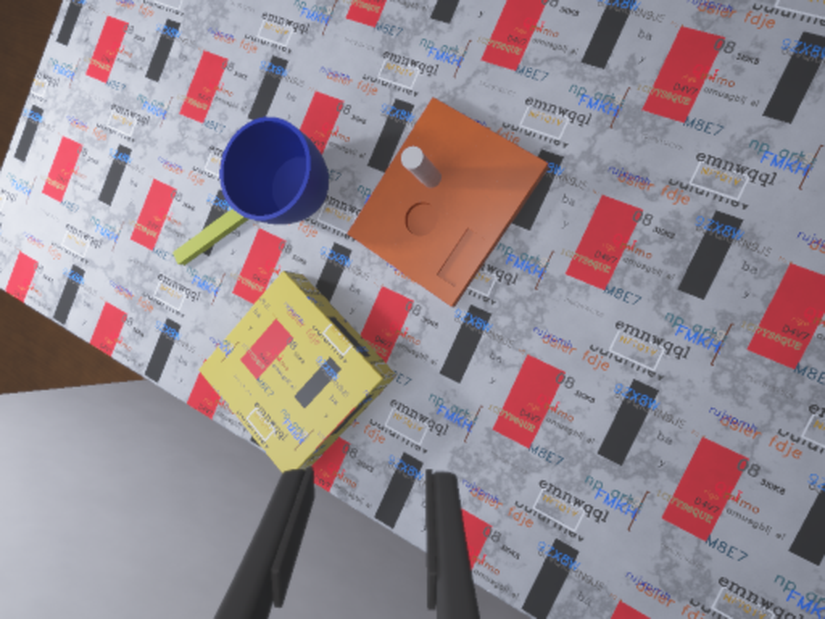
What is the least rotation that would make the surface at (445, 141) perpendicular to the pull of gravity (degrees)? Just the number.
0
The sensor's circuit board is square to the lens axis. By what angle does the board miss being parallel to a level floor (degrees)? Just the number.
18
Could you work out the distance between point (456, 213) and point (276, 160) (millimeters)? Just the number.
199
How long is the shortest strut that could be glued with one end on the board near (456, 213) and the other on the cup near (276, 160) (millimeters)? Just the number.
36
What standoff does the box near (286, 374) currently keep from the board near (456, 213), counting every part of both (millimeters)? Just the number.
64
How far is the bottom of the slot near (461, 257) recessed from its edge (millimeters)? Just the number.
4
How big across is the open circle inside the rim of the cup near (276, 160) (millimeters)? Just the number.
87
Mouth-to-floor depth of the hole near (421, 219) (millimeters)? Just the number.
8
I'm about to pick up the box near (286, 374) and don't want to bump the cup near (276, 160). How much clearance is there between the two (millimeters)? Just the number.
44
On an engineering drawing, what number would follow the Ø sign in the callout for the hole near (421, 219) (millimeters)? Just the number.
32
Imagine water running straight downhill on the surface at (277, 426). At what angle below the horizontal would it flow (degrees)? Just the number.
0
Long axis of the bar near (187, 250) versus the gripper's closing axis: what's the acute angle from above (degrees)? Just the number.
30
